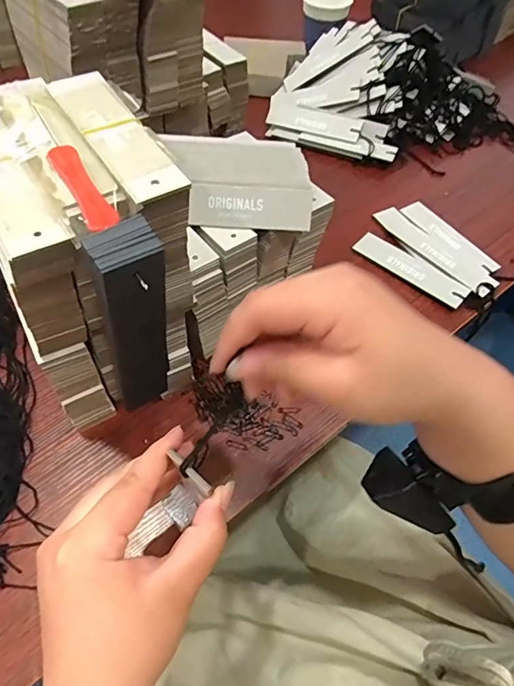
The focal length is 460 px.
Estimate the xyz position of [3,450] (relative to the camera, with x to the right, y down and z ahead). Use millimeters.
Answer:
(-200, 84, 358)

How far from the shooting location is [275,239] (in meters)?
0.387

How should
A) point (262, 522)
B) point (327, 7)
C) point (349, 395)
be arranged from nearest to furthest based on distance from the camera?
point (349, 395)
point (262, 522)
point (327, 7)

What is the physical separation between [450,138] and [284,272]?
1.266 feet

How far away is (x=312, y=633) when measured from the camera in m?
0.393

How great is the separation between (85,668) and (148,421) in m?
0.204

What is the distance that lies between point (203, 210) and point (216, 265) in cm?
4.8

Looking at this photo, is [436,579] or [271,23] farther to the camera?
[271,23]

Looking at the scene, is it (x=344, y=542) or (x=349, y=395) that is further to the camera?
(x=344, y=542)

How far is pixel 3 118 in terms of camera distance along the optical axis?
10.32 inches

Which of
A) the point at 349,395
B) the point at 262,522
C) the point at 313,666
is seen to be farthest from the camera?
the point at 262,522

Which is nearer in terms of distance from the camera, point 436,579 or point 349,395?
point 349,395

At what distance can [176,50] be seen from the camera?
42.2cm

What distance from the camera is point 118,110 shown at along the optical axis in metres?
0.265

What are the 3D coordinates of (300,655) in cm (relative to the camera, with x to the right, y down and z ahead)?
(3.6, 26.3, 39.5)

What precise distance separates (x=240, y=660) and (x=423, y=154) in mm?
626

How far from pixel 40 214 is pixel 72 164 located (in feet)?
0.102

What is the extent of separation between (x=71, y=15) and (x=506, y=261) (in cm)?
49.1

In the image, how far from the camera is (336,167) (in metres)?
0.598

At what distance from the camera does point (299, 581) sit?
1.653 ft

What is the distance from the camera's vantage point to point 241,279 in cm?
39.5

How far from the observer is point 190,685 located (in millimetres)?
422

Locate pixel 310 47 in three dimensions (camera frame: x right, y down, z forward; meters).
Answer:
(0.082, -0.458, 0.703)
